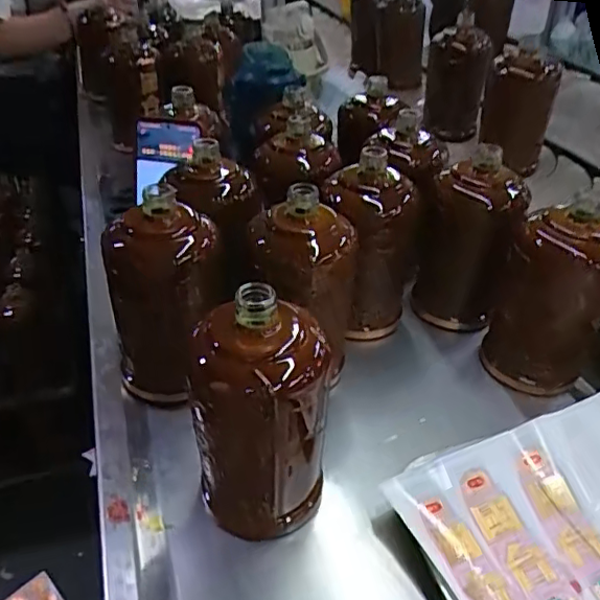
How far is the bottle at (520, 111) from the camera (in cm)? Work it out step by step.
Endpoints: (538, 48), (504, 164)
True size ≈ 17.3 cm
Size in pixels = √((538 − 504)² + (164 − 48)²) = 121 px
Focal length ≈ 600 px
Depth = focal length × true size ÷ size in pixels = 600 × 17.3 ÷ 121 = 85.8 cm
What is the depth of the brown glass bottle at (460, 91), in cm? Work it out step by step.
Endpoints: (465, 26), (451, 142)
True size ≈ 18.9 cm
Size in pixels = √((465 − 451)² + (142 − 26)²) = 117 px
Depth = focal length × true size ÷ size in pixels = 600 × 18.9 ÷ 117 = 96.9 cm
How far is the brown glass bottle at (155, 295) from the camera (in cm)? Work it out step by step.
Endpoints: (150, 186), (185, 401)
True size ≈ 18.3 cm
Size in pixels = √((185 − 150)² + (401 − 186)²) = 218 px
Depth = focal length × true size ÷ size in pixels = 600 × 18.3 ÷ 218 = 50.4 cm
